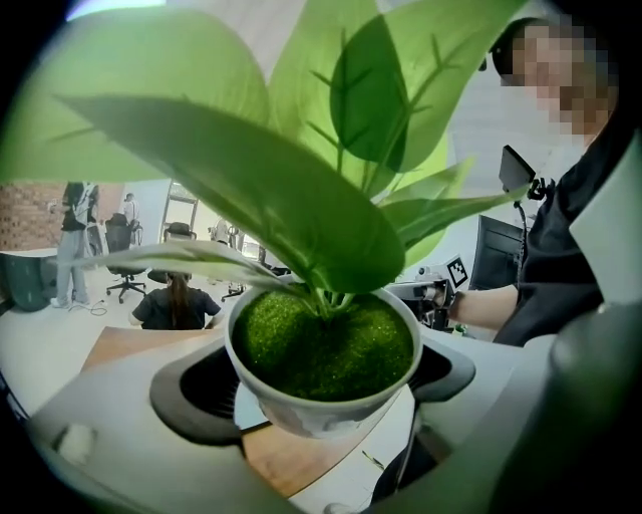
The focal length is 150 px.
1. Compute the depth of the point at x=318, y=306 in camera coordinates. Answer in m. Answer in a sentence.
Relative to the camera, the point at x=318, y=306 sits at a depth of 0.104 m.
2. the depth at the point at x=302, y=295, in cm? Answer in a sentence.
The point at x=302, y=295 appears at a camera distance of 10.5 cm.
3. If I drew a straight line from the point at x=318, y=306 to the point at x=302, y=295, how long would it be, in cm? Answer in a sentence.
The actual distance between the point at x=318, y=306 and the point at x=302, y=295 is close to 1.4 cm.
